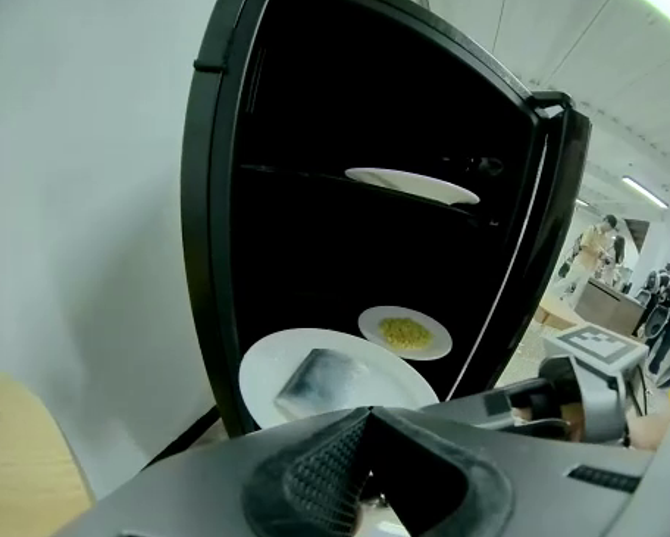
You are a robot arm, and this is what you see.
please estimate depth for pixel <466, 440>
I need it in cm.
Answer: It's roughly 5.6 cm from the lens.
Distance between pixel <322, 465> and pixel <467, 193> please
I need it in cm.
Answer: Straight line: 22.1 cm.
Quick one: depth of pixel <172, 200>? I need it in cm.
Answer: 47.0 cm or so.
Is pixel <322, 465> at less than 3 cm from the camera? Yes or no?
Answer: No
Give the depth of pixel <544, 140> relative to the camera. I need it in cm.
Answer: 19.6 cm or so.
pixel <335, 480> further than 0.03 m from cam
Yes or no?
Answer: Yes
